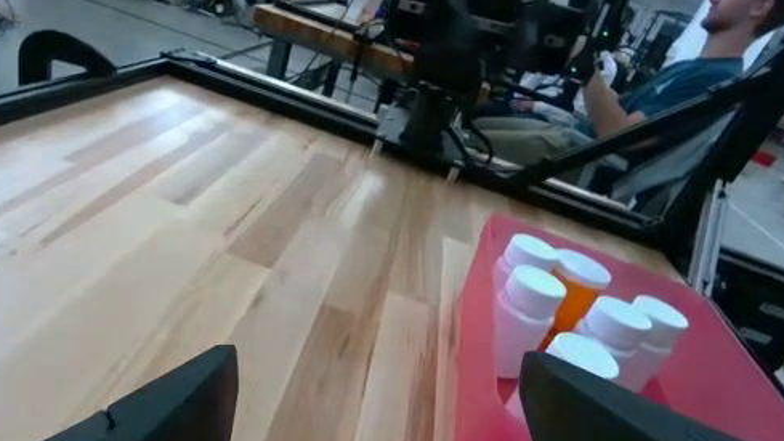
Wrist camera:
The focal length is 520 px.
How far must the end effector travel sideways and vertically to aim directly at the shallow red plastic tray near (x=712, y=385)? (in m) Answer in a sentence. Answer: Aiming the tool tip at the shallow red plastic tray near (x=712, y=385) without moving forward requires 0.245 m to the right and 0.129 m down.
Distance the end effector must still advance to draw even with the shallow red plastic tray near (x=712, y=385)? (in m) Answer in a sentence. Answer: In the pointing direction, the distance still to close between the jaws and the shallow red plastic tray near (x=712, y=385) is 0.214 m.
